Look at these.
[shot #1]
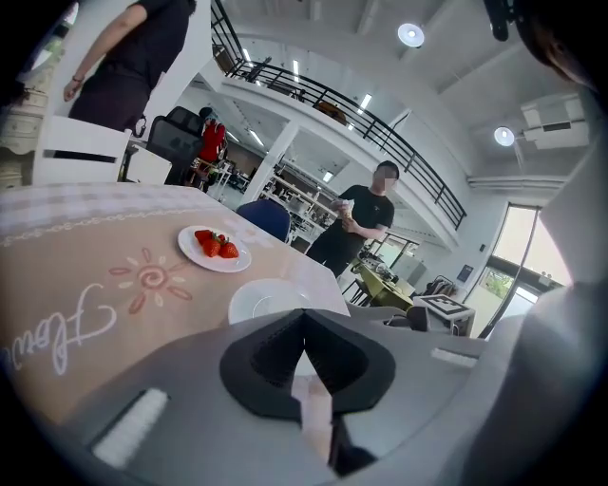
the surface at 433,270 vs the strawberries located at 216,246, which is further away surface at 433,270
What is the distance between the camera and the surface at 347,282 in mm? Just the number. 2394
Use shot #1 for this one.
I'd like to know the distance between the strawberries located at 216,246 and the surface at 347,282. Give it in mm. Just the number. 2452
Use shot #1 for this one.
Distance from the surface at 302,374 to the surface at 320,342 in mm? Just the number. 117
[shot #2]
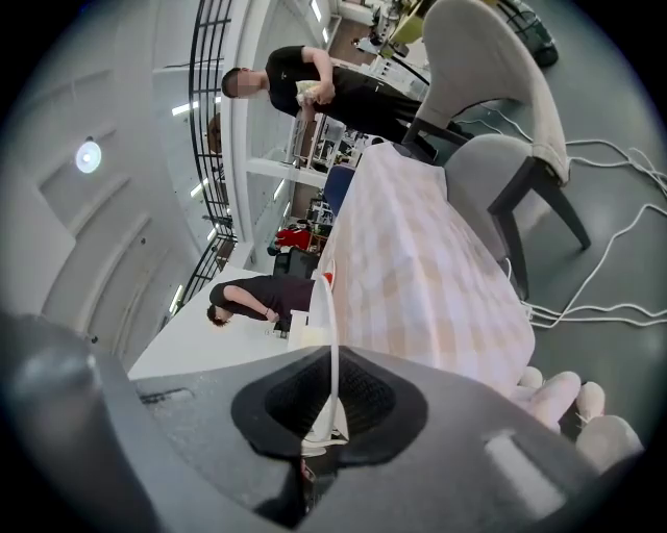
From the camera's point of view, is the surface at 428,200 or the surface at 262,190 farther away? surface at 262,190
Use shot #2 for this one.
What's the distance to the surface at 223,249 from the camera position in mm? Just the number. 3957
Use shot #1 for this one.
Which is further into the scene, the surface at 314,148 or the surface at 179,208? surface at 314,148
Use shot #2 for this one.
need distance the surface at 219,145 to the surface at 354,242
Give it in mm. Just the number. 3786
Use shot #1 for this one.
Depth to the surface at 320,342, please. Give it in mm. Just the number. 81
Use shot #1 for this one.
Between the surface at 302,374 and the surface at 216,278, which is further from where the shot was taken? surface at 216,278
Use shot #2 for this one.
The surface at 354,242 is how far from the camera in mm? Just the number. 376
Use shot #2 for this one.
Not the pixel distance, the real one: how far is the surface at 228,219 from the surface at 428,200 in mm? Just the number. 4739
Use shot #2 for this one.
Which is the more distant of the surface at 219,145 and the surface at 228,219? surface at 228,219
